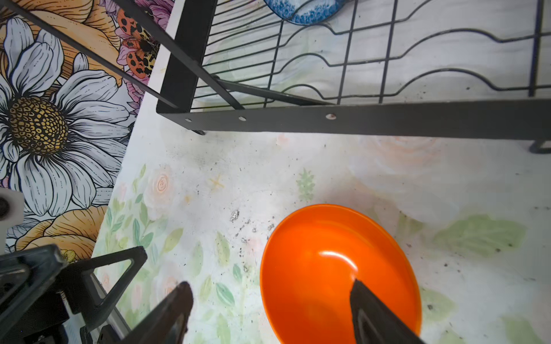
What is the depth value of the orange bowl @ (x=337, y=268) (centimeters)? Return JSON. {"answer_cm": 18.4}
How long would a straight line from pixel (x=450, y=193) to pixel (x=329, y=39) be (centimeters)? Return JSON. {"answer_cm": 19.0}
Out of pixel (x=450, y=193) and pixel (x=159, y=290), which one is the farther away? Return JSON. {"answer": "pixel (x=159, y=290)"}
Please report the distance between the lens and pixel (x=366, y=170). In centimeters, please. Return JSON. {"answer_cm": 19.4}
